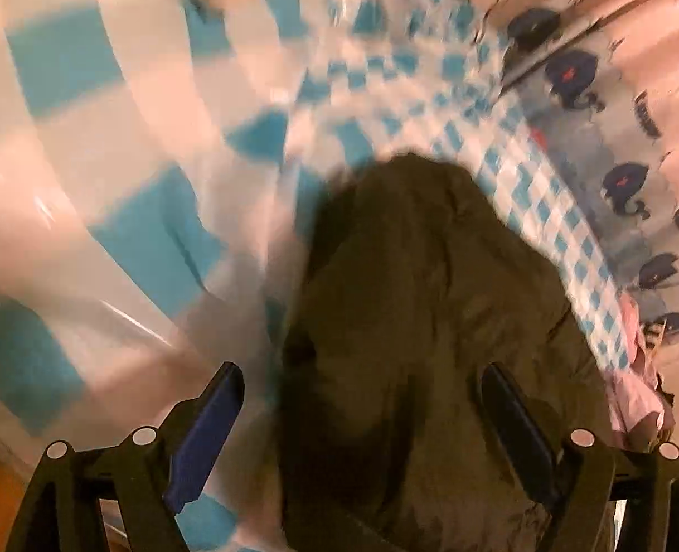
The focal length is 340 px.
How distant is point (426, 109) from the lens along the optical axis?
1.588 feet

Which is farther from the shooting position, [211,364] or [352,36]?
[352,36]

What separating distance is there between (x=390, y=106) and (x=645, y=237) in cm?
125.9

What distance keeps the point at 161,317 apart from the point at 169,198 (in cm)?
5.5

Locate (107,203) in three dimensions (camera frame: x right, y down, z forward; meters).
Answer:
(-0.101, -0.031, 0.123)

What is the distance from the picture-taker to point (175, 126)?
15.3 centimetres

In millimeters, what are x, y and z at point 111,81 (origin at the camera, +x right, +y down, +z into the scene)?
(-111, -92, 120)

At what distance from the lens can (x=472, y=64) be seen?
0.62 m

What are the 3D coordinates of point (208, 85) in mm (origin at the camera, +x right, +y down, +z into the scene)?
(-82, -116, 179)

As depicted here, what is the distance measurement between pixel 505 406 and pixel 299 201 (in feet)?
0.54

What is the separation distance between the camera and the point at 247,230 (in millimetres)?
171

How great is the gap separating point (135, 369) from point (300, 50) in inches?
10.92

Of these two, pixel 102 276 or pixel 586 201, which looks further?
pixel 586 201

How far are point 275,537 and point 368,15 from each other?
55.6 centimetres

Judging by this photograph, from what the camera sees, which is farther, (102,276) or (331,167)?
(331,167)

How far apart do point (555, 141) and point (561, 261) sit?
1.608ft

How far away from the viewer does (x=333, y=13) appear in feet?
1.06

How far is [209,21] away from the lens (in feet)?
0.59

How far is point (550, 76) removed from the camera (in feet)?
2.67

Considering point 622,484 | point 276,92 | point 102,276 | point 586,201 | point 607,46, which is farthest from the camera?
point 586,201

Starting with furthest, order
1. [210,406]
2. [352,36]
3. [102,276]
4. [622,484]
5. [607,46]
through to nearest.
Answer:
[607,46] → [352,36] → [102,276] → [210,406] → [622,484]

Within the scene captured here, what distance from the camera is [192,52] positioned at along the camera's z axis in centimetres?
16.7

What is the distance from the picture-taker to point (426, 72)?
526 millimetres
